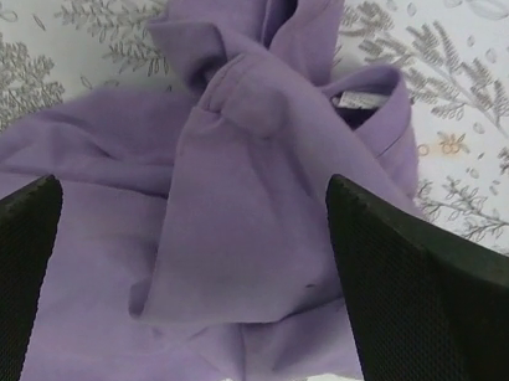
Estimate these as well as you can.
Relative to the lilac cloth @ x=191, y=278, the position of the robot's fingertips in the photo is higher.
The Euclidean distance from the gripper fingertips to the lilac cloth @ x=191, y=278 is 57 millimetres.
